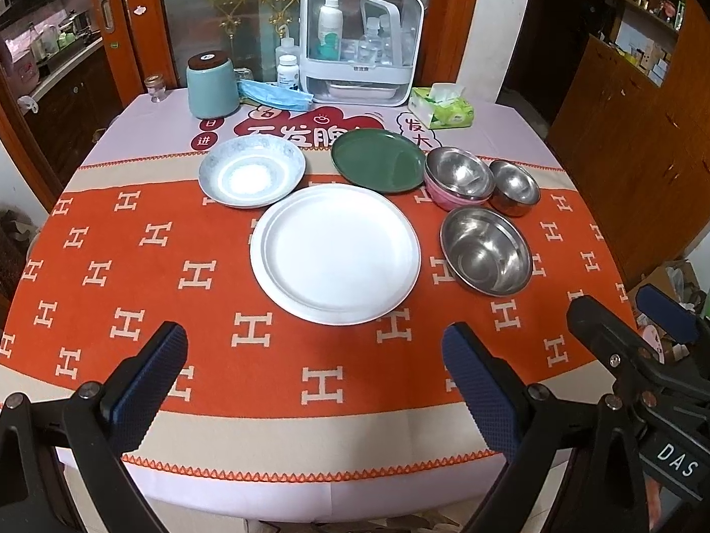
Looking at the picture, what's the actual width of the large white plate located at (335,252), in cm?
22.9
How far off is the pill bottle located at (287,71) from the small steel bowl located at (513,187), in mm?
531
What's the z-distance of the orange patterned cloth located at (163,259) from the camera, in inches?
16.3
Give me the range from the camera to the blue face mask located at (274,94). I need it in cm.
63.4
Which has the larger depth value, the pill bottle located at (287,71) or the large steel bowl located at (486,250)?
pill bottle
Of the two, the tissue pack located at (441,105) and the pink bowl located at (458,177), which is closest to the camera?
pink bowl
